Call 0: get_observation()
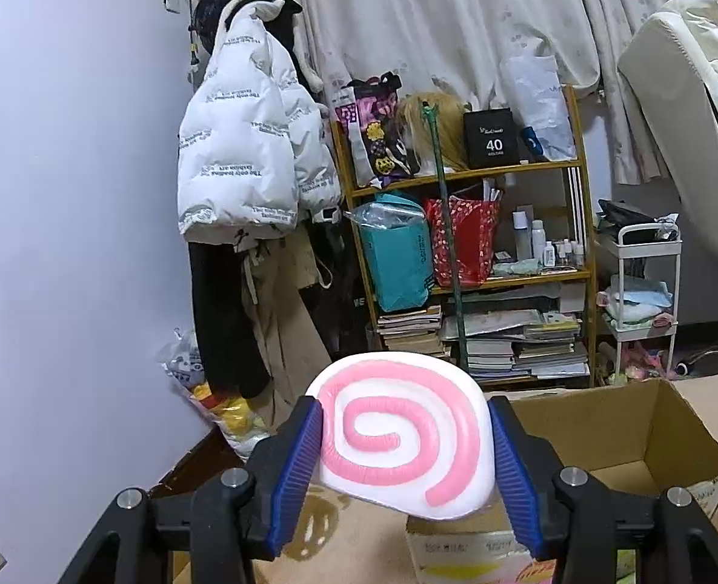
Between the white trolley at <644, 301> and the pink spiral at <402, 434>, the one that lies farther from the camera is the white trolley.
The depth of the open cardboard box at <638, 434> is 28.2 cm.
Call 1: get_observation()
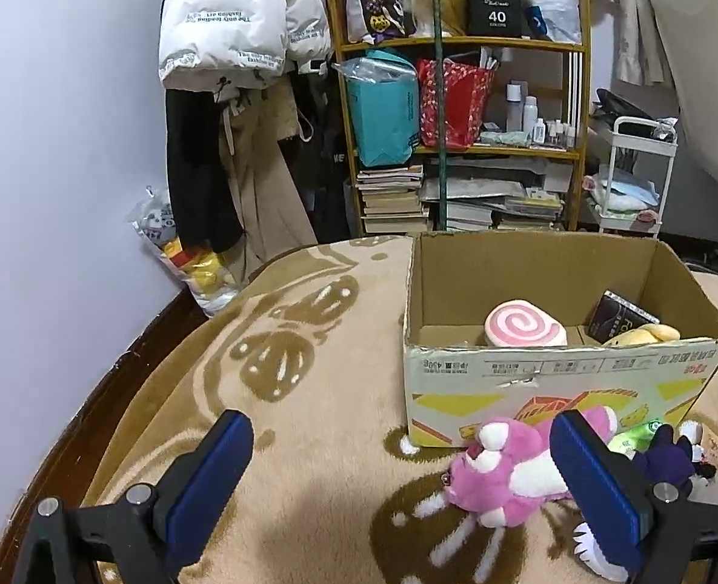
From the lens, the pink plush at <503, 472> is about 20.1 cm away.
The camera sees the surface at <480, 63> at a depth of 82.5 cm.
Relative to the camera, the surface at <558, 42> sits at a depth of 72.7 cm.
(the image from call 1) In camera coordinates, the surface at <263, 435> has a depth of 30.6 cm.
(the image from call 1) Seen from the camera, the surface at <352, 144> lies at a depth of 103.9 cm.
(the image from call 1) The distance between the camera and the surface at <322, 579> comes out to 19.7 cm.
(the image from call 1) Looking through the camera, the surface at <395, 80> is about 85.1 cm away.
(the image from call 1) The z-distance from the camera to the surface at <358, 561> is 20.5 cm.
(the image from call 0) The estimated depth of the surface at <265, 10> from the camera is 89.1 cm.
